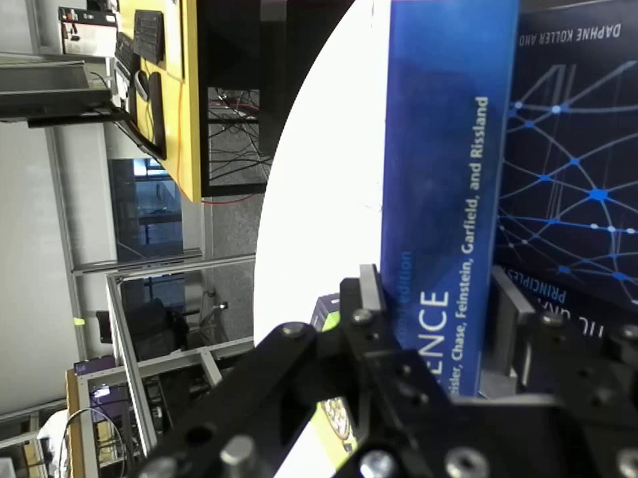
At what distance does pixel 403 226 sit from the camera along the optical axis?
137mm

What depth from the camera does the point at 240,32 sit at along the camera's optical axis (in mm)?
1830

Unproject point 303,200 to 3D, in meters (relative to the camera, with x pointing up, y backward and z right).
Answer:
(0.053, -0.630, -0.021)

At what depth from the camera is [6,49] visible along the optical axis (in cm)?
320.0

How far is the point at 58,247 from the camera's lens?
145.78 inches

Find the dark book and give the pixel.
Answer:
[625,206]

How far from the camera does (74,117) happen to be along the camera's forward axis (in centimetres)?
135.3

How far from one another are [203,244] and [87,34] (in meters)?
2.162

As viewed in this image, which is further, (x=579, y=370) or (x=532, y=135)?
(x=532, y=135)

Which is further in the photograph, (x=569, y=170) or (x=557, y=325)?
(x=569, y=170)

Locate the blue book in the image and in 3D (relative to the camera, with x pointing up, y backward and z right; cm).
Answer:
[439, 166], at (2.1, -13.2, 3.5)

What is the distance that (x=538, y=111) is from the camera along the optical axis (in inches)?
9.53

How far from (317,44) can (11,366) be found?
3.850m

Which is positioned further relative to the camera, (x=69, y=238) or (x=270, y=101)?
(x=69, y=238)

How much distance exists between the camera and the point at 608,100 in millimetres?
209

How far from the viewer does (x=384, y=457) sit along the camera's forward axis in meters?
0.076

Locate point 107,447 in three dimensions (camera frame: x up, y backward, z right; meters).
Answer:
(-1.325, -2.949, -1.331)

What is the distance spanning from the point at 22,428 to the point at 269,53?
4.060 meters

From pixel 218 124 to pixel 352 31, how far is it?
200.0 centimetres
